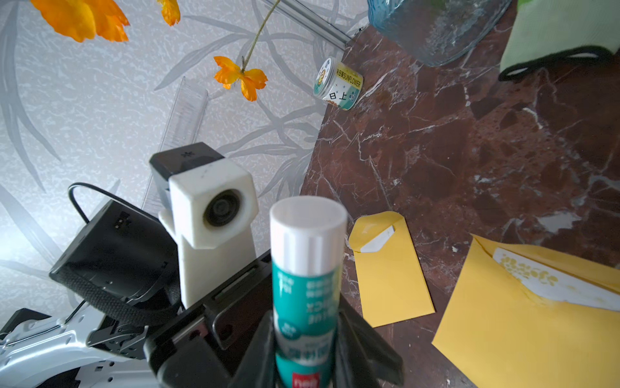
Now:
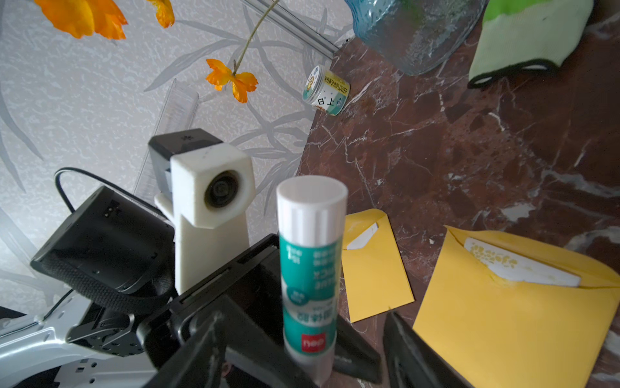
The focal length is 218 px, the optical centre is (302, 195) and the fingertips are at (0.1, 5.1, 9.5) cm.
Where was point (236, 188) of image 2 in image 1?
[238, 205]
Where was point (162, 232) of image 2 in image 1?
[170, 243]
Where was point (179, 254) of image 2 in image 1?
[183, 271]
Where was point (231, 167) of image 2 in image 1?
[230, 187]
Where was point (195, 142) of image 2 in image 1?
[196, 159]
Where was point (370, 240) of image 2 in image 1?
[386, 244]
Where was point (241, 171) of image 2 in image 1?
[241, 189]
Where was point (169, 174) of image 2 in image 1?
[168, 193]
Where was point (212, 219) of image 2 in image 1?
[213, 239]
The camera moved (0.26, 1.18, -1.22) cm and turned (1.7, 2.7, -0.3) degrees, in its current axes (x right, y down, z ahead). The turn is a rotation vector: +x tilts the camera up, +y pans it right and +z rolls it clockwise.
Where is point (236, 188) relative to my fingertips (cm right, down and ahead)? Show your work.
Same point in image 1: (238, 205)
Lens distortion: small
Corrected for the turn = (238, 205) rotated by (-1.7, -2.7, 0.3) degrees = (226, 211)
Parallax in y = 211 − 188 = 23 px
Pixels from centre = 211 − 195 = 16 px
Depth = (focal length × move down − pixels from centre × move ahead) ÷ parallax = (218 × 1.18 − 16 × (-1.22)) ÷ 23 = (257.24 − (-19.52)) ÷ 23 = 276.76 ÷ 23 = 12.0 cm
Right of the camera = (x − centre x) × depth ÷ focal length = (236 − 302) × 12.0 ÷ 218 = -3.6 cm
Down from the camera = (y − centre y) × depth ÷ focal length = (188 − 195) × 12.0 ÷ 218 = -0.4 cm
Offset = (right, down, depth) − fingertips = (-3.6, -0.4, 12.0) − (0.1, 5.1, 9.5) = (-3.7, -5.5, 2.5) cm
Would closing now pinch that exact spot? no
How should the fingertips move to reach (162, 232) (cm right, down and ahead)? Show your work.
Same point in image 1: (170, 243)
Lens distortion: small
Corrected for the turn = (170, 243) rotated by (-1.7, -2.7, 0.3) degrees = (154, 251)
Parallax in y = 251 − 232 = 19 px
Pixels from centre = 251 − 195 = 56 px
Depth = (focal length × move down − pixels from centre × move ahead) ÷ parallax = (218 × 1.18 − 56 × (-1.22)) ÷ 19 = (257.24 − (-68.32)) ÷ 19 = 325.56 ÷ 19 = 17.1 cm
Right of the camera ≈ -11.0 cm
Down from the camera ≈ 2.7 cm
Offset = (right, down, depth) − fingertips = (-11.0, 2.7, 17.1) − (0.1, 5.1, 9.5) = (-11.1, -2.4, 7.6) cm
Would closing now pinch that exact spot? no
